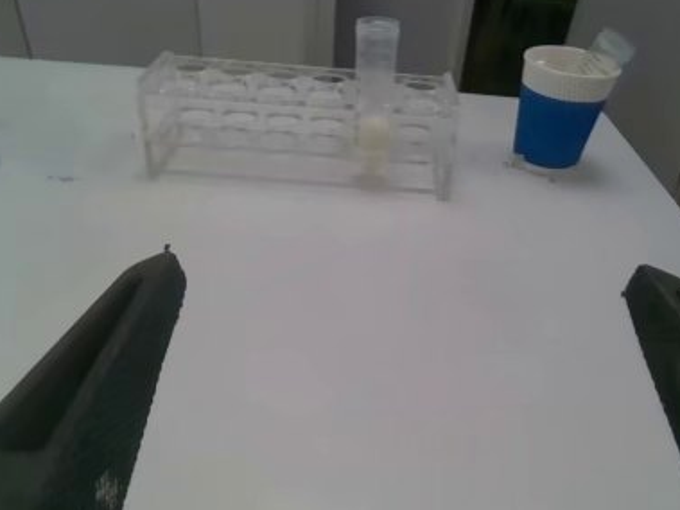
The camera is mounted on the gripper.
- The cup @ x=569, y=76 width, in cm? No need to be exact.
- 6 cm.
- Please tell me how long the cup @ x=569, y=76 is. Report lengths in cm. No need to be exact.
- 10 cm.
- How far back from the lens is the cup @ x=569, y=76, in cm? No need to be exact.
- 45 cm.
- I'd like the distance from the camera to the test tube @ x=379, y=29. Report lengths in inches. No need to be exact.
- 16 in.
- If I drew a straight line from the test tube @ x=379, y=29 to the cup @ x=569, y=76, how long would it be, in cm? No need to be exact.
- 15 cm.
